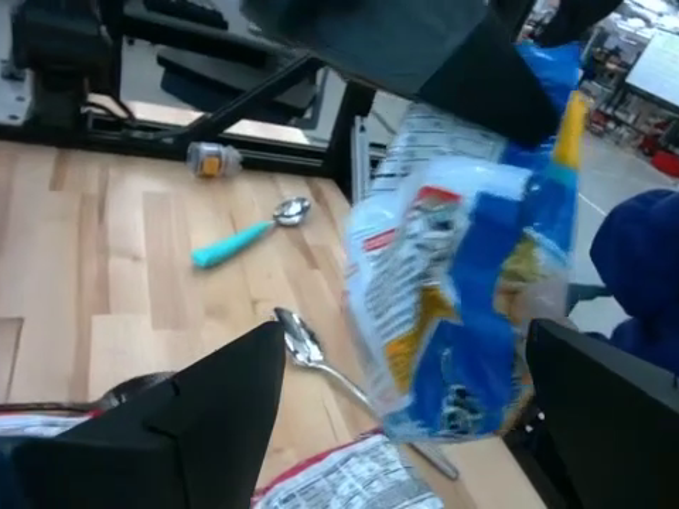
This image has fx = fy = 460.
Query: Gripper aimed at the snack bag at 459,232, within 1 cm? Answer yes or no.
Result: No
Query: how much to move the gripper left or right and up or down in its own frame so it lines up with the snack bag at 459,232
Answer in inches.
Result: 0.5 in right, then 0.9 in up
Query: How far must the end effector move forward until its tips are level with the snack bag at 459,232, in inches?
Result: 0.5 in
